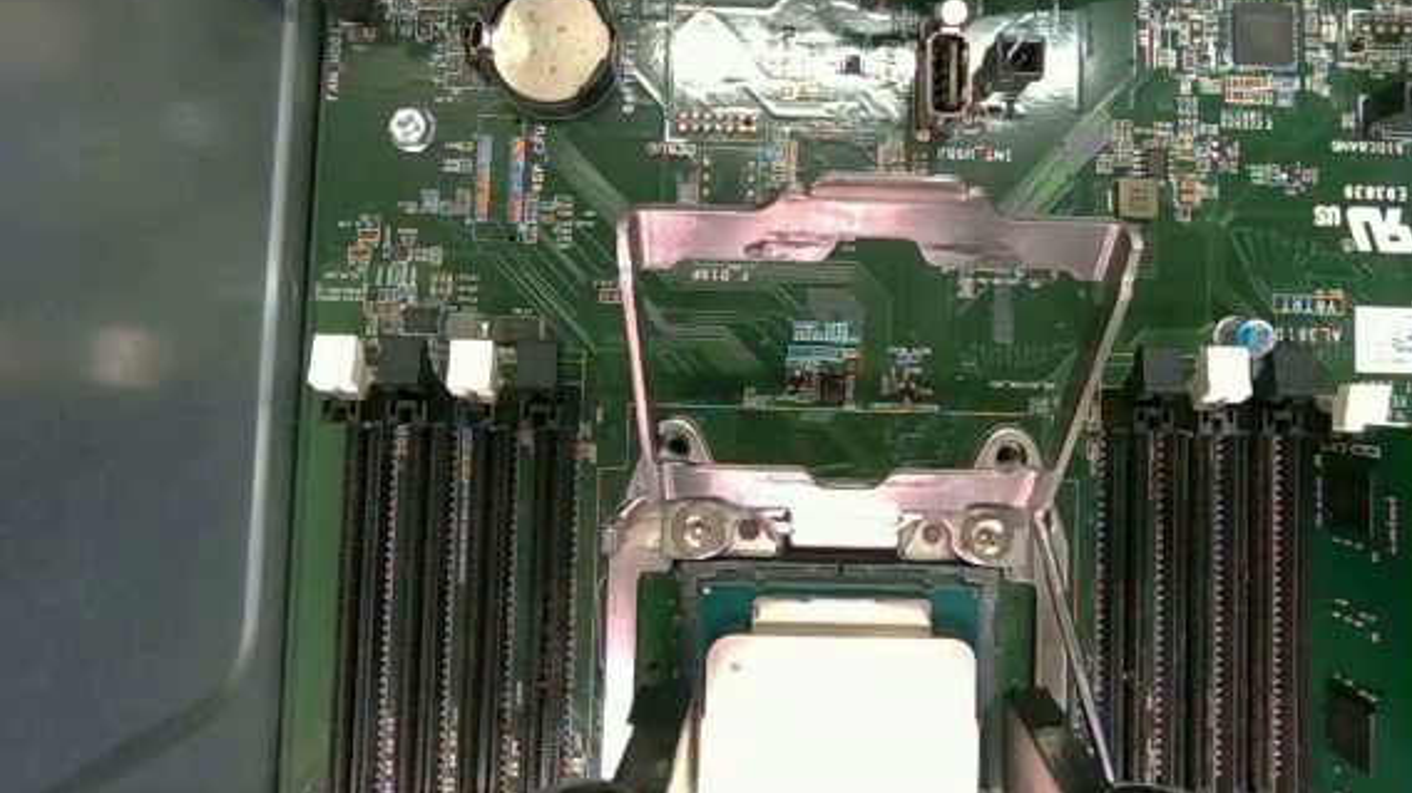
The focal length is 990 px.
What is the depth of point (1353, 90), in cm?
17.1
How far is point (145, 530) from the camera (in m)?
0.128
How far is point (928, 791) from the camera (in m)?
0.151
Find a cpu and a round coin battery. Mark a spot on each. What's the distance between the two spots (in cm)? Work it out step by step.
Cpu: pixel (834, 751), depth ≈ 14.9 cm
Round coin battery: pixel (550, 43), depth ≈ 16.2 cm
Gap across the image ≈ 12.0 cm
Depth gap = 16.2 - 14.9 = 1.3 cm
Distance = √(gap across the image² + depth gap²) = √(12.0² + 1.3²) = 12.1 cm
